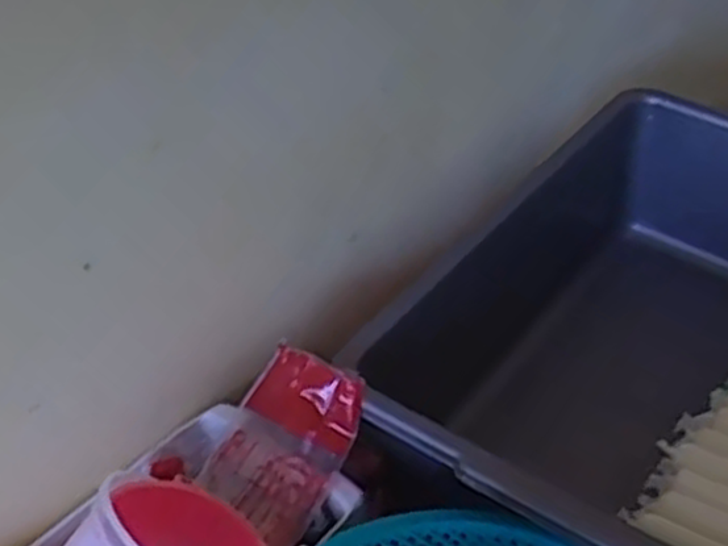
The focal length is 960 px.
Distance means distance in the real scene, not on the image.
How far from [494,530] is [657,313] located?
254 mm

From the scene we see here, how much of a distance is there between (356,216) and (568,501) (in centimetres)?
23.5

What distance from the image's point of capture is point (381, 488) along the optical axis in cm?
59.6

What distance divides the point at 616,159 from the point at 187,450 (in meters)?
0.391

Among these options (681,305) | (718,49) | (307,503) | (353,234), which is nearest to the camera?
(307,503)

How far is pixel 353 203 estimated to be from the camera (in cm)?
59.8

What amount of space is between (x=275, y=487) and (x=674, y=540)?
0.207 metres

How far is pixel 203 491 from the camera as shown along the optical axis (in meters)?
0.490

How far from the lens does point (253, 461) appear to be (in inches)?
21.03

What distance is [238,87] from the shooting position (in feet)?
1.715

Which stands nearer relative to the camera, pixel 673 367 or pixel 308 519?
pixel 308 519

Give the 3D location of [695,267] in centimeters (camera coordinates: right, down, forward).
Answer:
(25.8, -0.4, 73.0)

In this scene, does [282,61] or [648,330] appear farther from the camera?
[648,330]

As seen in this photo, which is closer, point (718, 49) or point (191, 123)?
point (191, 123)

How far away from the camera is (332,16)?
555mm

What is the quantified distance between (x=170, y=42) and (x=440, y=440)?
241 mm

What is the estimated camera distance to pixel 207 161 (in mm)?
525

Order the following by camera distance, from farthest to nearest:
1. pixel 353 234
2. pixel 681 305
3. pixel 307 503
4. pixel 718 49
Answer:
pixel 718 49, pixel 681 305, pixel 353 234, pixel 307 503

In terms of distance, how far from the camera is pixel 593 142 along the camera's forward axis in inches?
28.30

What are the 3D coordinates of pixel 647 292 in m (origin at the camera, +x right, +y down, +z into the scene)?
(0.207, 0.014, 0.688)

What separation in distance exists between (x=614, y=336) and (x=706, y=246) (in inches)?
5.54

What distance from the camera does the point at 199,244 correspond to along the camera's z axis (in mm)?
543

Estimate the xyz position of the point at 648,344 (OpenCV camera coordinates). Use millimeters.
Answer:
(192, 48, 636)
